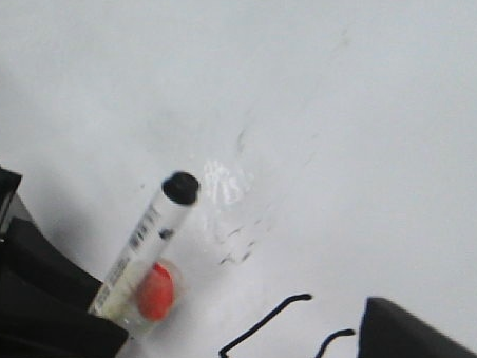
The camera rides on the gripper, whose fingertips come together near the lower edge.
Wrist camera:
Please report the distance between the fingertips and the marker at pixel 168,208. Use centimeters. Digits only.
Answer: 9.5
